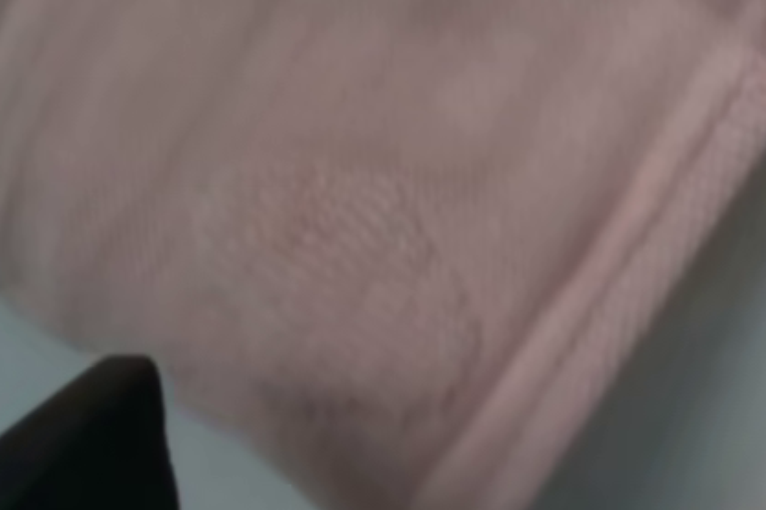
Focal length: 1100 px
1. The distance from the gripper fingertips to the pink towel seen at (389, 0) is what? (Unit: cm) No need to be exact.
6 cm
